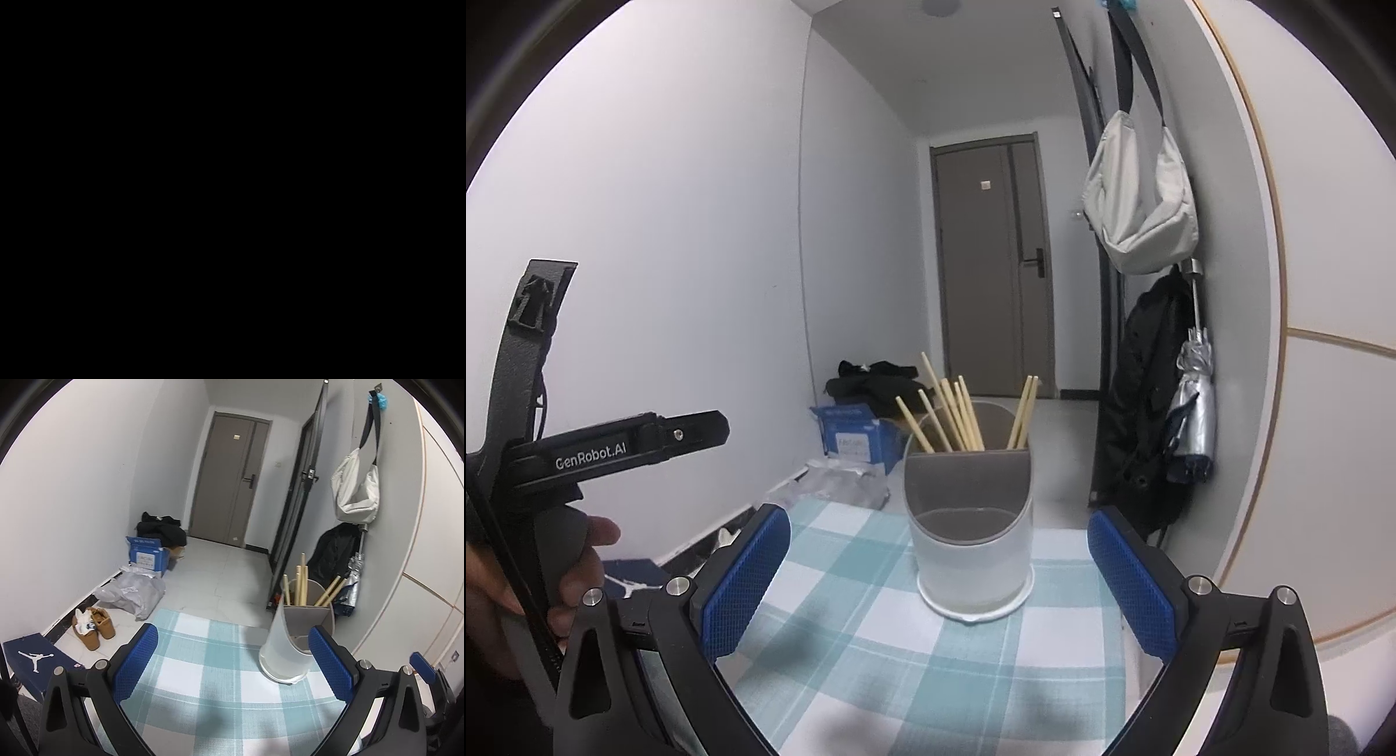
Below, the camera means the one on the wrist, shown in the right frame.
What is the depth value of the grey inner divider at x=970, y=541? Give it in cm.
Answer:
About 26 cm from the camera.
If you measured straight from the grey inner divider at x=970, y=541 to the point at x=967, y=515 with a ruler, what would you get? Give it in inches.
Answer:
The distance is about 1 in.
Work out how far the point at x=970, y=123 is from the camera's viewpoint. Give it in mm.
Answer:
That's 2148 mm.
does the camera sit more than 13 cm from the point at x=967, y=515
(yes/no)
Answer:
Yes.
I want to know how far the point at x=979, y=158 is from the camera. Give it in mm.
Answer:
2228 mm or so.
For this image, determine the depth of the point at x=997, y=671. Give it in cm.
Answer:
23 cm.
